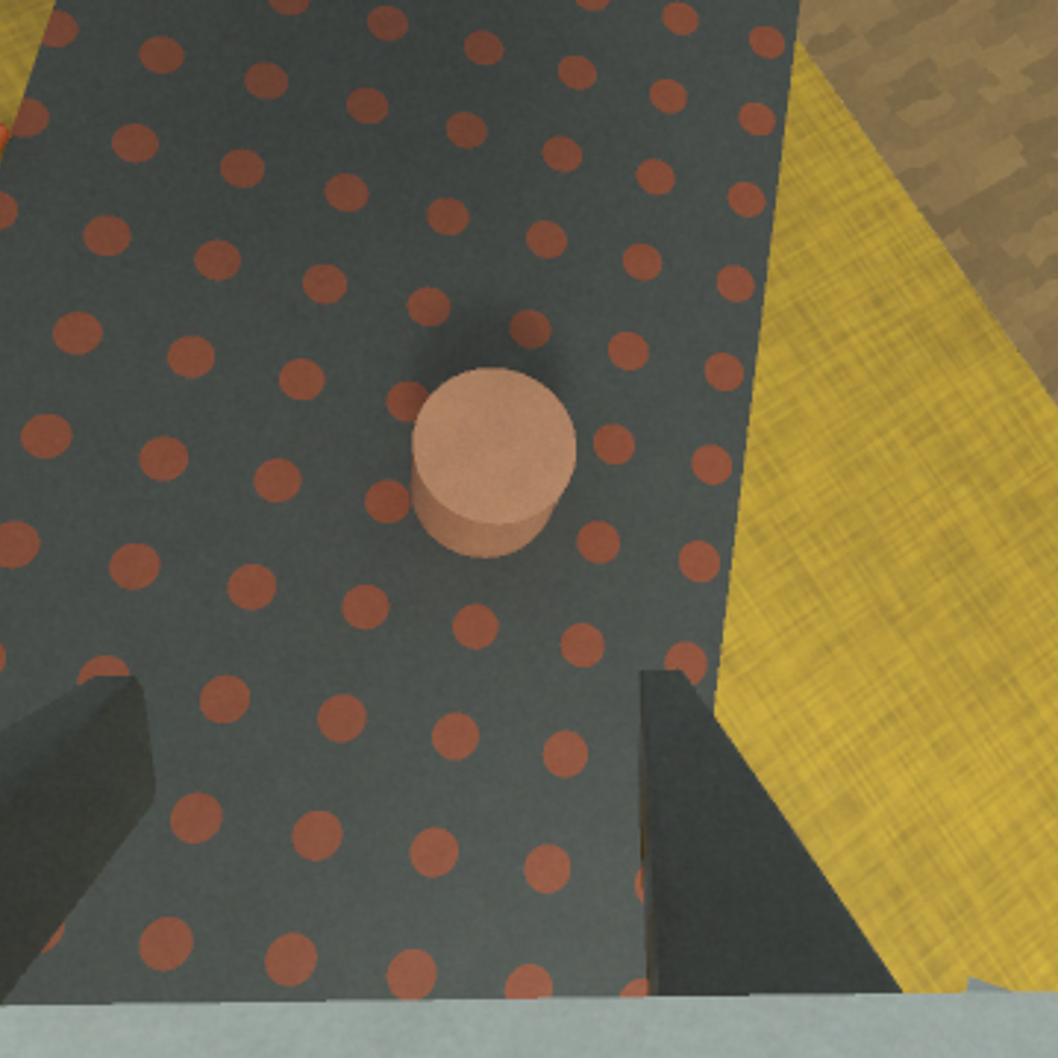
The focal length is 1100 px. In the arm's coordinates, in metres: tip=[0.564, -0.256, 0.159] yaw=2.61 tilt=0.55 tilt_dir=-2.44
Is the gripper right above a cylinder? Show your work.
Cylinder: at (489, 462)
Spot straight below the gripper: (393, 772)
Offset right in the picture ≈ 0.024 m
Offset up in the picture ≈ 0.082 m
Picture right, in the arm's axes = (cos(yaw), sin(yaw)) = (cos(2.61), sin(2.61)) = (-0.862, 0.507)
Picture up, in the arm's axes = (-sin(yaw), cos(yaw)) = (-0.507, -0.862)
Move = offset right * picture right + offset up * picture up = 0.024 * (-0.862, 0.507) + 0.082 * (-0.507, -0.862) = (-0.062, -0.059) m
Target = tip + move = (0.564, -0.256) + (-0.062, -0.059) = (0.502, -0.315) m
Length of the move = sqrt((-0.062)^2 + (-0.059)^2) = 0.086 m
Lined up (within 0.02 m)? 0.086 >= 0.02, so no
